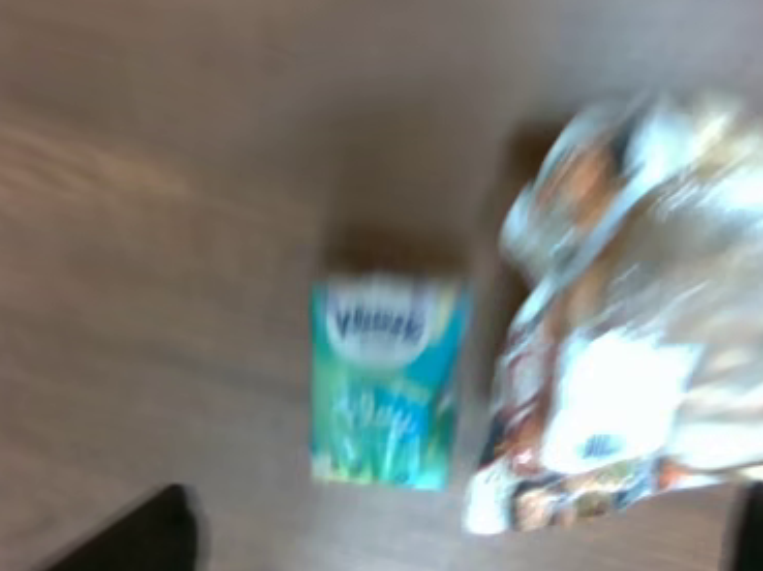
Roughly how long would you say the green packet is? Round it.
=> ~7 cm.
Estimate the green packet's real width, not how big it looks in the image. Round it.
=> ~5 cm.
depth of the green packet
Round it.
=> ~22 cm.
